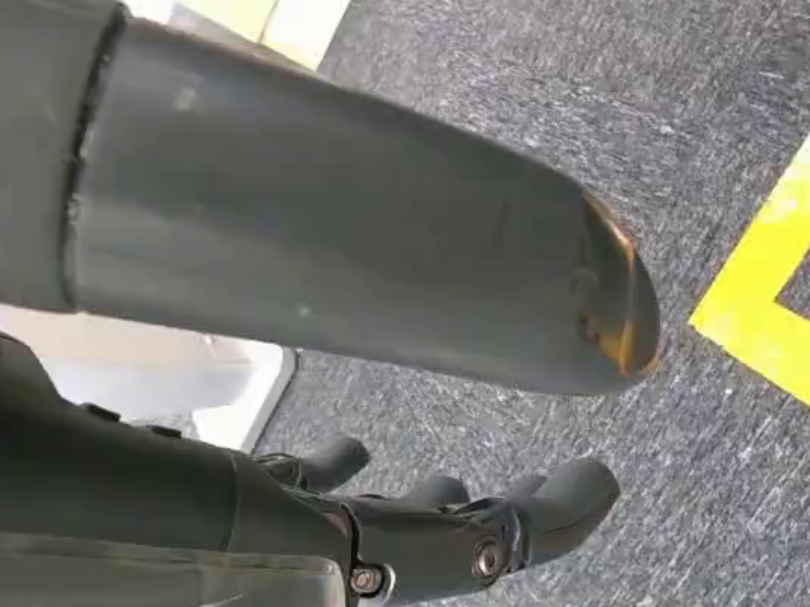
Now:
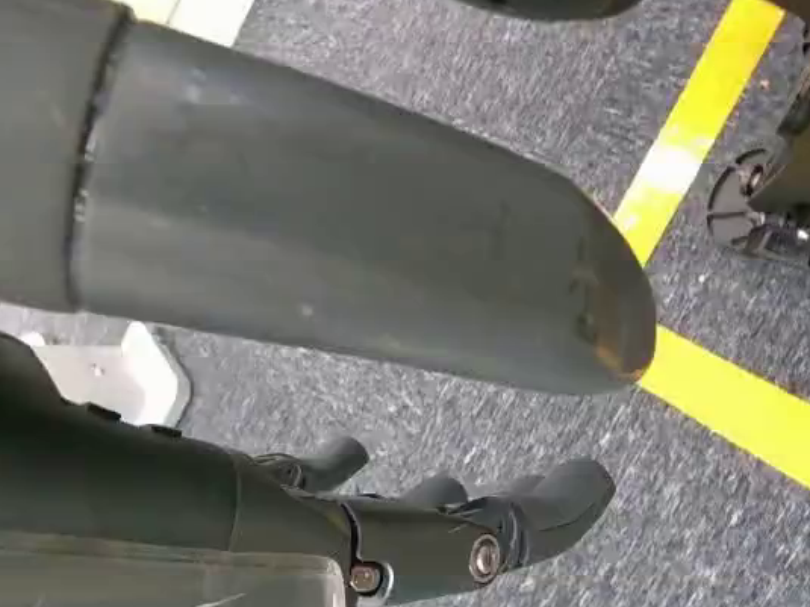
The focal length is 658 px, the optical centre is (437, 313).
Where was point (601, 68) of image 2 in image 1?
[759, 26]
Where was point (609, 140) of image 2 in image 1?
[766, 109]
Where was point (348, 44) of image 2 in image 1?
[466, 7]
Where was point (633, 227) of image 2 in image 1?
[790, 213]
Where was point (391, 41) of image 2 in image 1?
[511, 2]
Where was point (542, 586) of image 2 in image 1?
out of view
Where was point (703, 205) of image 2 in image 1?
out of view
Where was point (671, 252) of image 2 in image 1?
out of view
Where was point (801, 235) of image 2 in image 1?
out of view
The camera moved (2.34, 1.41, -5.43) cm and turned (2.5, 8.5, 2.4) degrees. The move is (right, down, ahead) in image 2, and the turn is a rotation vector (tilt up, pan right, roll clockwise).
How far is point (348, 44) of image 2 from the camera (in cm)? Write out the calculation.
Same point in image 1: (466, 7)
Lens distortion: small
Corrected for the turn = (466, 7) rotated by (-2.5, -8.5, -2.4) degrees = (356, 41)
Disparity in x = 356 - 348 = 8 px, too small to triangulate
Depth ≈ 117.6 cm
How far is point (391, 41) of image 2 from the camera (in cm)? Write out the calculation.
Same point in image 1: (511, 2)
Lens distortion: small
Corrected for the turn = (511, 2) rotated by (-2.5, -8.5, -2.4) degrees = (400, 37)
Disparity in x = 400 - 391 = 9 px, too small to triangulate
Depth ≈ 110.2 cm
